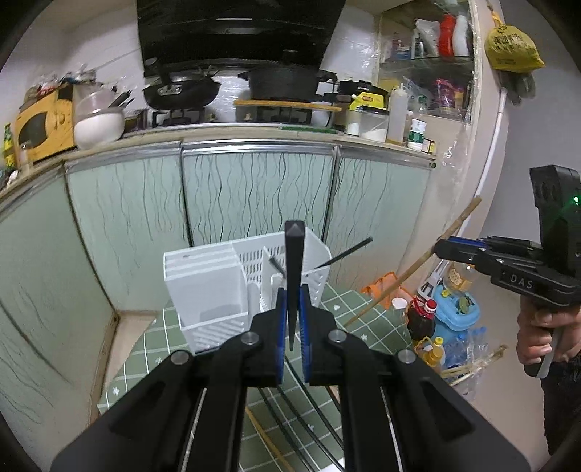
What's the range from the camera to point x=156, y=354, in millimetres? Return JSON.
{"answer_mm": 317}
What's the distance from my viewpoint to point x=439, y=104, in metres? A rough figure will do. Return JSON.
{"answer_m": 0.66}
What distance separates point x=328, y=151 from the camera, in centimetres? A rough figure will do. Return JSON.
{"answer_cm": 62}
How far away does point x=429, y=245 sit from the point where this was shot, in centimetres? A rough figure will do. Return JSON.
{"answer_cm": 80}
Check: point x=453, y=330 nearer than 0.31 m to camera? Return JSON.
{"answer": false}
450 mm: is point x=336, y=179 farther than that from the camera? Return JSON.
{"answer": true}
